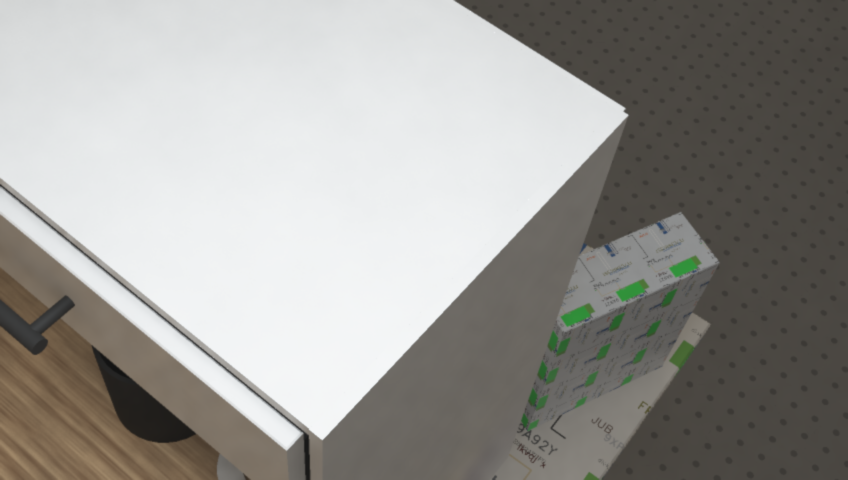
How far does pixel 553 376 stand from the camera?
1.015 m

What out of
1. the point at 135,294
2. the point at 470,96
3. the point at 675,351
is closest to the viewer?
the point at 135,294

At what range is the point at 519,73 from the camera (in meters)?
0.668

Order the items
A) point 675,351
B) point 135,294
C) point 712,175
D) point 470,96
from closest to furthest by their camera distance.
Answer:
point 135,294 → point 470,96 → point 675,351 → point 712,175

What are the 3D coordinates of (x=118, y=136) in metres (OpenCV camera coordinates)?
(-0.170, -0.058, 0.621)

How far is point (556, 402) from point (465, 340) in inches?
17.80

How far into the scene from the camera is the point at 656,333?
106.3 cm

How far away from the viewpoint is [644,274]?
976 mm

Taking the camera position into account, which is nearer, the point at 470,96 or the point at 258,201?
the point at 258,201

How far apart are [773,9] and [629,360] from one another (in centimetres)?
147.8

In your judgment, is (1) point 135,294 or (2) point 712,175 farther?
(2) point 712,175

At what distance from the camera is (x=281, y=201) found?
1.985 feet

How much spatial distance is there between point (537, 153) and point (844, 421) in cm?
137.9

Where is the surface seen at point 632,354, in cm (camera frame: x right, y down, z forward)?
(20.1, 11.1, 107.8)

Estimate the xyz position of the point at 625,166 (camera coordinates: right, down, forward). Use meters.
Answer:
(0.374, -0.137, 2.075)

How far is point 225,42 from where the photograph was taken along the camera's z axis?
26.17 inches

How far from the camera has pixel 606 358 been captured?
1.049 meters

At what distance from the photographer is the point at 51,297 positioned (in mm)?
650

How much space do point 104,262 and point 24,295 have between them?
246mm

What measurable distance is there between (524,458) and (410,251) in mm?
552

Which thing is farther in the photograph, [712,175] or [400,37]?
[712,175]

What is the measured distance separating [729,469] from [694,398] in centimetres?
12.7

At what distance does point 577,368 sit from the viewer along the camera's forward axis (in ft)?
3.381
